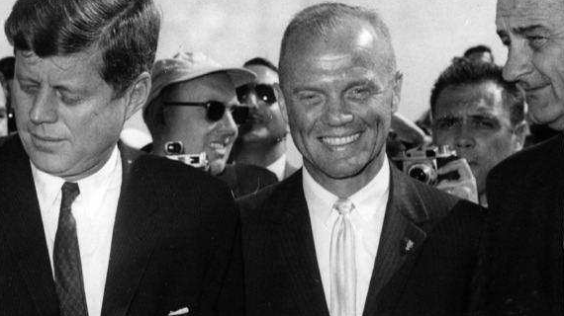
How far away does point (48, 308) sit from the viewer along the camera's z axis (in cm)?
299

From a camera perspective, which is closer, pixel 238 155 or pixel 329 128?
pixel 329 128

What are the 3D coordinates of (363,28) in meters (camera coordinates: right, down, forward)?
(0.33, -0.53, 3.72)

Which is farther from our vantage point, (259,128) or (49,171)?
(259,128)

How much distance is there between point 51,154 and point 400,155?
2.29 meters

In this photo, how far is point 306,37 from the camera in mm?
3689

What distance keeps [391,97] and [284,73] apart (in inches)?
17.6

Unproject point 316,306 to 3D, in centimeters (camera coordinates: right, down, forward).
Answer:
(13, 56, 344)

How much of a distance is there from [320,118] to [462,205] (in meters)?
0.70

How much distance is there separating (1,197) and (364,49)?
1.49 metres

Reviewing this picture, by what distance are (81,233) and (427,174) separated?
208 cm

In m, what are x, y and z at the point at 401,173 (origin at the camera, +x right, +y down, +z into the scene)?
(0.50, 0.06, 3.81)

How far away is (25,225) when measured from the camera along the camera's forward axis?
10.1 ft

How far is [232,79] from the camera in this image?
613 centimetres

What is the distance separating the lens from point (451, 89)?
586cm

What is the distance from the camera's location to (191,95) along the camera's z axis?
5875 millimetres

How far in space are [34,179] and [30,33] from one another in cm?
52

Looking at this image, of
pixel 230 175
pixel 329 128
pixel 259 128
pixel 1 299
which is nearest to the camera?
pixel 1 299

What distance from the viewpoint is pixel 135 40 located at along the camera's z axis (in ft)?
10.9

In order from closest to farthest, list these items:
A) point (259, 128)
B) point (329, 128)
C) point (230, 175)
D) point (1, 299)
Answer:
point (1, 299)
point (329, 128)
point (230, 175)
point (259, 128)

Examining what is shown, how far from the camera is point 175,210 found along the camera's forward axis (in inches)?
133

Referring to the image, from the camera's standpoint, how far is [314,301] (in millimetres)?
3451

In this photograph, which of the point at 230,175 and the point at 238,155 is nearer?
the point at 230,175
